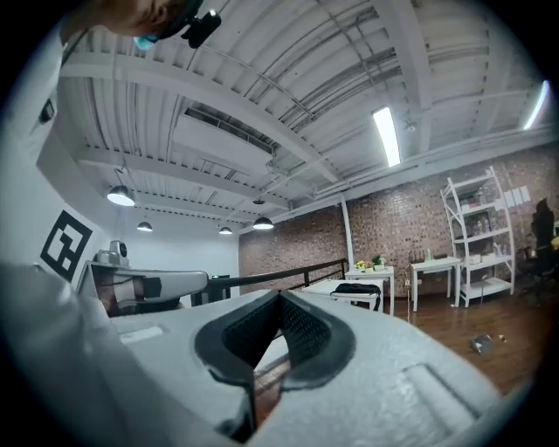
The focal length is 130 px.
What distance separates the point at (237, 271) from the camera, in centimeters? Approximately 631.2 centimeters.
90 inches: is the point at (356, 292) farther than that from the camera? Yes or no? No.
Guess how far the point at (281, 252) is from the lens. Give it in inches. About 175.8 inches from the camera.
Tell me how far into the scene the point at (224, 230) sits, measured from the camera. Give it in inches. Approximately 195.5 inches.
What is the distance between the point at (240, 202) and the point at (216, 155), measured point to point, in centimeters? Looks like 263.5 centimeters.
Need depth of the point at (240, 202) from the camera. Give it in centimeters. That's 434.0 centimeters.
